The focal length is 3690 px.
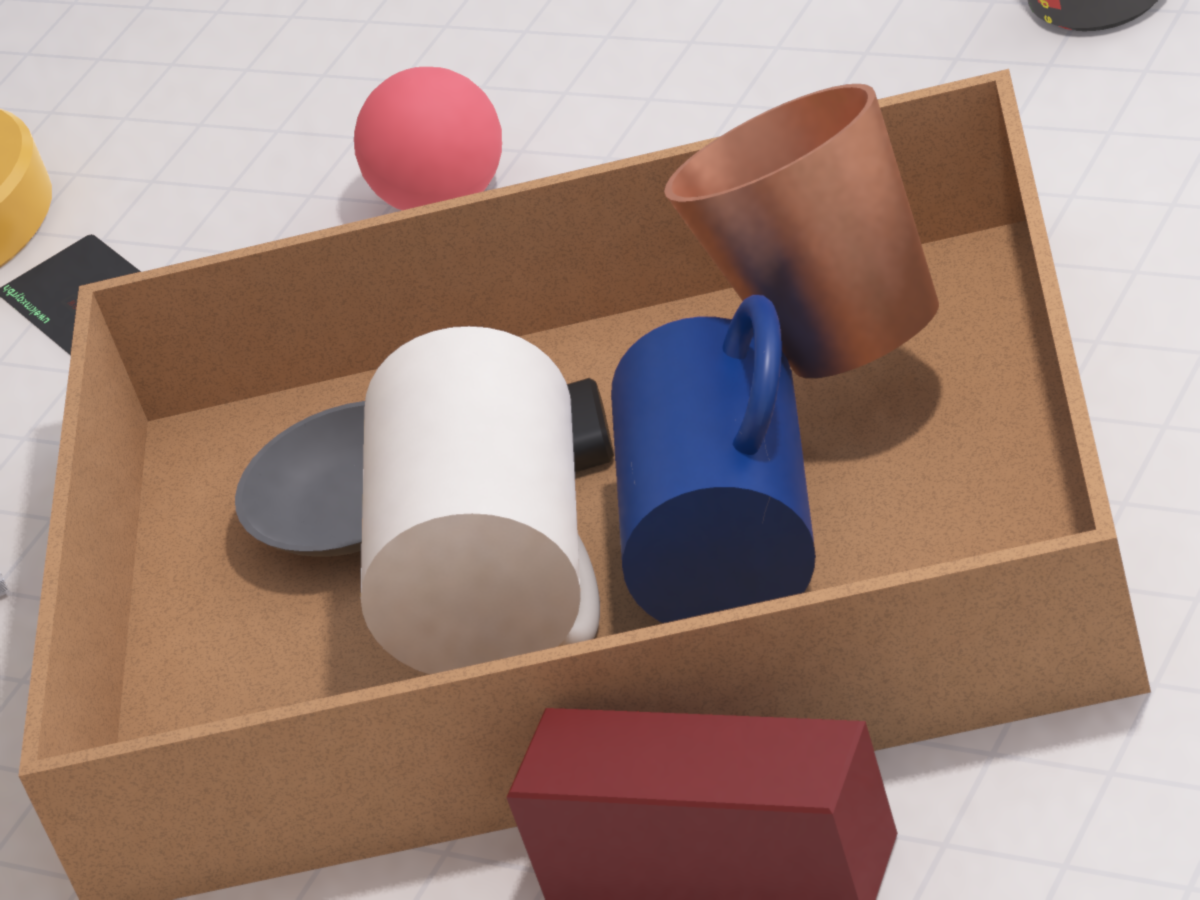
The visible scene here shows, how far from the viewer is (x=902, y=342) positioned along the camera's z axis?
1428 mm

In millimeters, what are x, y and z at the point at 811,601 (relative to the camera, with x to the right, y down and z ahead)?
(74, 53, 1288)

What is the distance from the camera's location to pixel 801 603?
50.74 inches

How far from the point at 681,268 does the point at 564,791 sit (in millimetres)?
349

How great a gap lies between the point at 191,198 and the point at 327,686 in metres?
0.375

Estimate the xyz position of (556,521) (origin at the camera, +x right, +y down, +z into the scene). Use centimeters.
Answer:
(-1.6, 2.6, 133.5)

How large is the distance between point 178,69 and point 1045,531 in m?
0.612

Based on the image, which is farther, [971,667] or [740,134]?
[740,134]

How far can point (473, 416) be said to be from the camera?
1358 mm

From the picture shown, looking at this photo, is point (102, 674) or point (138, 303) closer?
point (102, 674)

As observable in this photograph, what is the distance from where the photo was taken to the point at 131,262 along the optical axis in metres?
1.702

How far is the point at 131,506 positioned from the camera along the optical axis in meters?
1.538

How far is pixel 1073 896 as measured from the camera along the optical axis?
1.254m

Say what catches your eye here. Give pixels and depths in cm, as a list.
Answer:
- cup (814,227): 139.9 cm
- mug (471,504): 131.8 cm

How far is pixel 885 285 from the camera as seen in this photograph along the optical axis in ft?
4.650

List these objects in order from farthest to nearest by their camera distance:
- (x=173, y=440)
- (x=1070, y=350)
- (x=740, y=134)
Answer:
(x=173, y=440) → (x=740, y=134) → (x=1070, y=350)

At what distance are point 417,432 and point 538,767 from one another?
0.146 metres

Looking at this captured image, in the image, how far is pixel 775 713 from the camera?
4.327 ft
